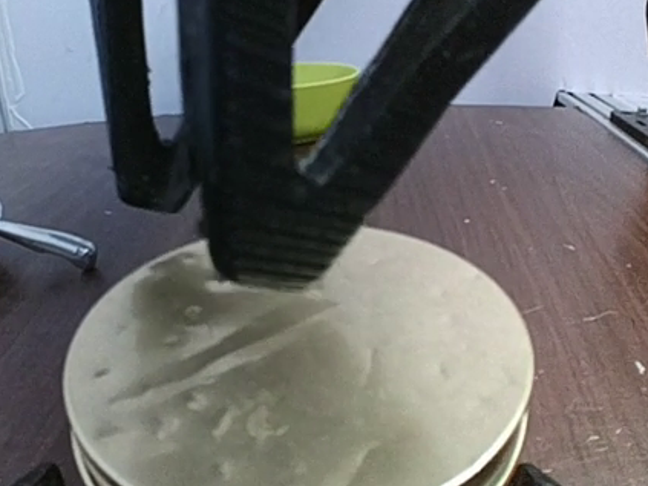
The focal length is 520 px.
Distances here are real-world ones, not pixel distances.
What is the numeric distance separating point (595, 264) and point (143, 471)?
0.747 feet

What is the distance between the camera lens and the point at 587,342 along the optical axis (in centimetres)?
18.0

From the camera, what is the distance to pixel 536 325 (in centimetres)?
19.2

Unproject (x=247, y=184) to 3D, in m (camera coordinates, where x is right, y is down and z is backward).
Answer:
(-0.008, -0.006, -0.054)

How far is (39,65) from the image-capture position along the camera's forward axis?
1.843ft

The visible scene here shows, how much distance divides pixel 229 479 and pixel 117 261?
0.204 meters

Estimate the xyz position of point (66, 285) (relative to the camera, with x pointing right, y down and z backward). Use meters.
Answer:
(-0.123, 0.021, -0.226)

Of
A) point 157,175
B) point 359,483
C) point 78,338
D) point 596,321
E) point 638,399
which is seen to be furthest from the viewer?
point 596,321

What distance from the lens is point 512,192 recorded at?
0.303 m

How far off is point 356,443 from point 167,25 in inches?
22.58

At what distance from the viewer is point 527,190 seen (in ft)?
0.999

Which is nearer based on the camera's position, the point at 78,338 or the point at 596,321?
the point at 78,338

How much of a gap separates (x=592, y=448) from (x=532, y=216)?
0.163 m

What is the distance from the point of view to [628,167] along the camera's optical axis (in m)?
0.337

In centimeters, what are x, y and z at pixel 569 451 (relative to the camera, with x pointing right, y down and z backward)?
(7.5, 6.3, -13.7)

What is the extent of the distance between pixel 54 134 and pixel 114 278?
34.9 cm

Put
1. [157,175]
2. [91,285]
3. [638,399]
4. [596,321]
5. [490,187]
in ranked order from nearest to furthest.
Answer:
[157,175] < [638,399] < [596,321] < [91,285] < [490,187]

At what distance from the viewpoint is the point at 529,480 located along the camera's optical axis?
0.085 meters

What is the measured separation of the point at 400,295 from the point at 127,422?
0.052 m

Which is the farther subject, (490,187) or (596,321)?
(490,187)

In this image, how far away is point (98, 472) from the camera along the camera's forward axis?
6.4 centimetres

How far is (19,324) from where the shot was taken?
7.82 inches
